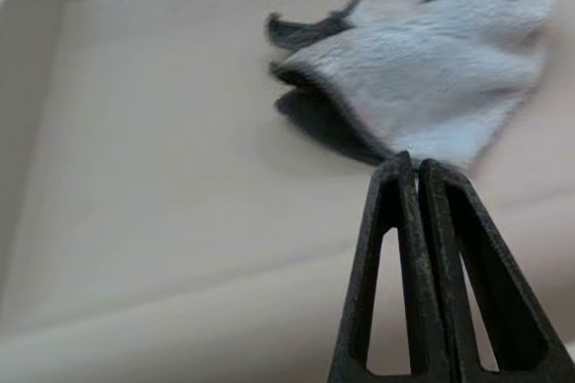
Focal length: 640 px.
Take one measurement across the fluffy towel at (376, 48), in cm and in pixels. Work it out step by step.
Physical span: about 15.1 cm
Edges: (270, 41), (544, 59)
Apparent span = sqrt((544 - 270)^2 + (59 - 41)^2) = 275 px
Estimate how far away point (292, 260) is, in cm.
27.6
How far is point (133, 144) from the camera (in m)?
0.34
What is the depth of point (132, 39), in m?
0.42
